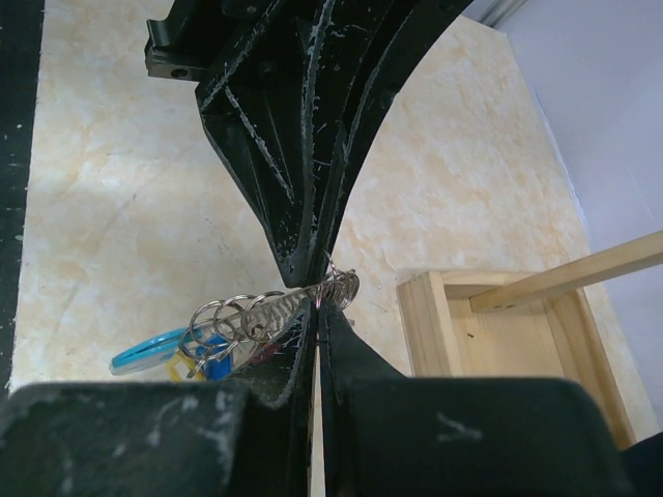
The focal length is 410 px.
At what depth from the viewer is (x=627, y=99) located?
58.7 centimetres

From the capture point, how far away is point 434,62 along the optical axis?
1.983ft

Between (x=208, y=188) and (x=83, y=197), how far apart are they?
0.10m

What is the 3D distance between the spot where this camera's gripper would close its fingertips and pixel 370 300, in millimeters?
248

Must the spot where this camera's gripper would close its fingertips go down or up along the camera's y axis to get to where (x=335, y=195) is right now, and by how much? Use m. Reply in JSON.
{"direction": "up", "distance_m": 0.040}

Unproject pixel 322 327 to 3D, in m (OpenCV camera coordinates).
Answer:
(-0.002, 0.021, 0.113)

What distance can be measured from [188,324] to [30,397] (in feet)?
0.94

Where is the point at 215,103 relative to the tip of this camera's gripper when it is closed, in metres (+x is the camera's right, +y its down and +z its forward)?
(-0.039, -0.076, 0.002)

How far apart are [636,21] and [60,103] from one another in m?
0.74

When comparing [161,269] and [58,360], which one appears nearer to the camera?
[58,360]

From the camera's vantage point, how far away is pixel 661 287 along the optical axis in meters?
0.55

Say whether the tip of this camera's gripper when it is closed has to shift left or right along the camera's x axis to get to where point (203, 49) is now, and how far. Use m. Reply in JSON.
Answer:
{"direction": "left", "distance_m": 0.043}

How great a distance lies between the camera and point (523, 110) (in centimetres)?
68.0

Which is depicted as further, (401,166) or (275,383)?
(401,166)

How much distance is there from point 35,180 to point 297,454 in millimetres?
330

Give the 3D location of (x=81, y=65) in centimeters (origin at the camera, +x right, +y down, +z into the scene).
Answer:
(-21.4, -15.9, 34.3)

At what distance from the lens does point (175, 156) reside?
35.2 cm

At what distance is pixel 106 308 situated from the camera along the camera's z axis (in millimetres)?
285

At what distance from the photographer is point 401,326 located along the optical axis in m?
0.40

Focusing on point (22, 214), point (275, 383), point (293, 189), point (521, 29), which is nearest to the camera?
point (275, 383)

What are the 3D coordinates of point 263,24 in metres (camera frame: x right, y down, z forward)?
(-0.020, -0.067, 0.118)

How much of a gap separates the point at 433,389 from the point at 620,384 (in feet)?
2.10

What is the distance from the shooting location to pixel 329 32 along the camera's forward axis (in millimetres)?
104

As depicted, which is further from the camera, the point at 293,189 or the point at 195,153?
the point at 195,153

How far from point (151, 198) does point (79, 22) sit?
0.591 feet

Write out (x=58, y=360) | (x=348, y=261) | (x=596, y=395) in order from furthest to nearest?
(x=596, y=395) → (x=348, y=261) → (x=58, y=360)

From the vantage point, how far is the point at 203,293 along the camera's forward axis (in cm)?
32.1
